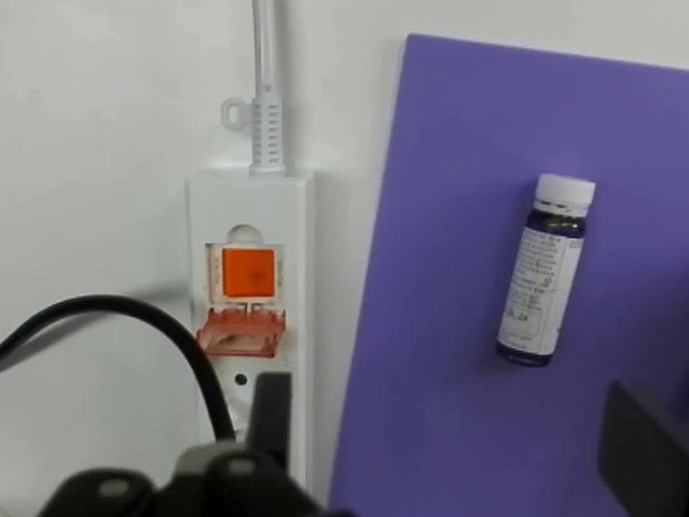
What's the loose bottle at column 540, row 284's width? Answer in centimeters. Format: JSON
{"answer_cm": 2.4}
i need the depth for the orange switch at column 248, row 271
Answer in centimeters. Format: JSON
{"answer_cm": 31.9}
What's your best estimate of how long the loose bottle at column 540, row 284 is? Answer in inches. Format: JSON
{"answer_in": 3.1}
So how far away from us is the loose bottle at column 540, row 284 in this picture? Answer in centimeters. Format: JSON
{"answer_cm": 31.9}
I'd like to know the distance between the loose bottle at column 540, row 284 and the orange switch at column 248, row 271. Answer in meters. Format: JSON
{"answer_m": 0.119}
